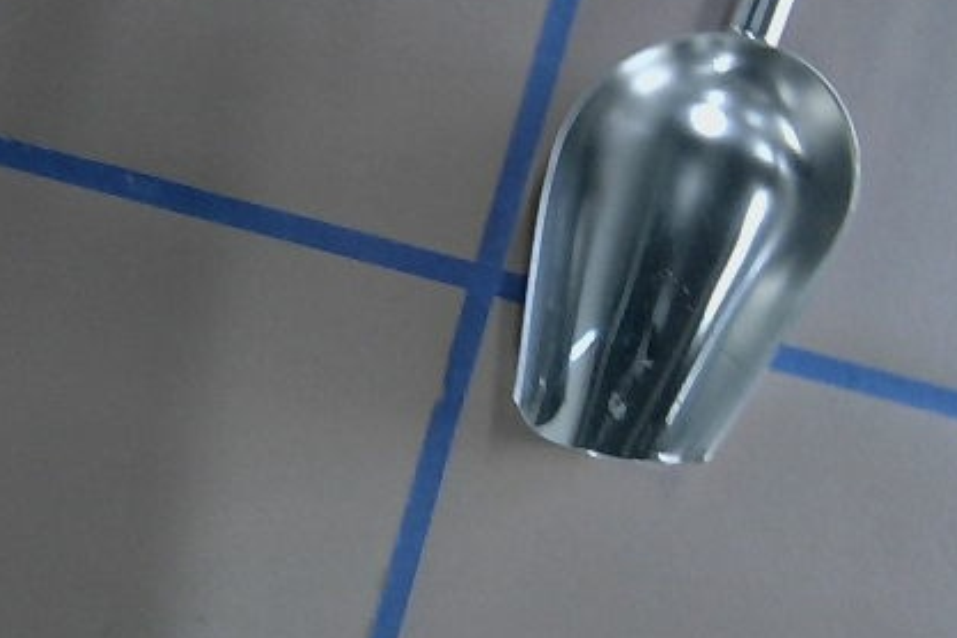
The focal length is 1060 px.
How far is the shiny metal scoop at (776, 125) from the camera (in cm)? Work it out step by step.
True size: about 7.8 cm
Opposite edges: (636, 53), (858, 168)
Apparent size = sqrt((858 - 636)^2 + (168 - 53)^2) = 250 px
Depth = focal length * true size / apparent size = 1060 * 7.8 / 250 = 33.1 cm
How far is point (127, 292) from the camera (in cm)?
36.0
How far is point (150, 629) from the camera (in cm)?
36.2
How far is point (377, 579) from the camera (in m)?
0.368
